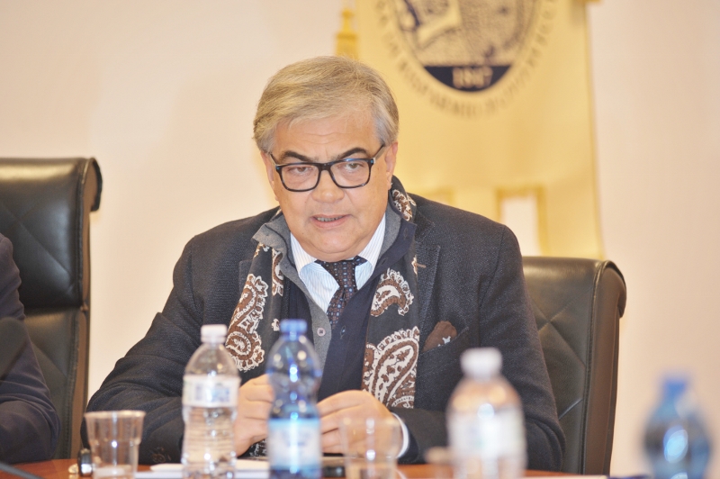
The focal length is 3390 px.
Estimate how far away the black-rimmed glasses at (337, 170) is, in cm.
460.0
